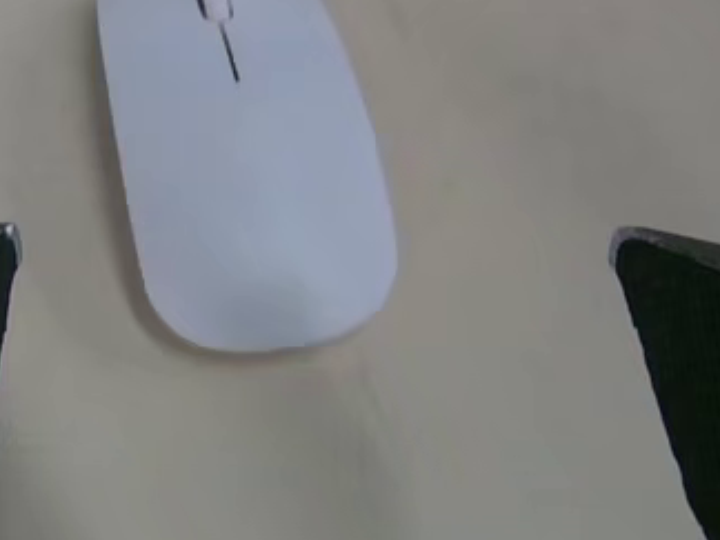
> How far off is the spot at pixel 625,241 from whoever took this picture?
It's roughly 10.4 cm from the lens.
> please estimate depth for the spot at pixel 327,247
Around 17.9 cm.
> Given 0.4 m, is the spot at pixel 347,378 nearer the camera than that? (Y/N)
Y
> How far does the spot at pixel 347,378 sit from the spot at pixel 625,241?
Around 7.8 cm, point to point.
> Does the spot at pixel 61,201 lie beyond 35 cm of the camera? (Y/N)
N
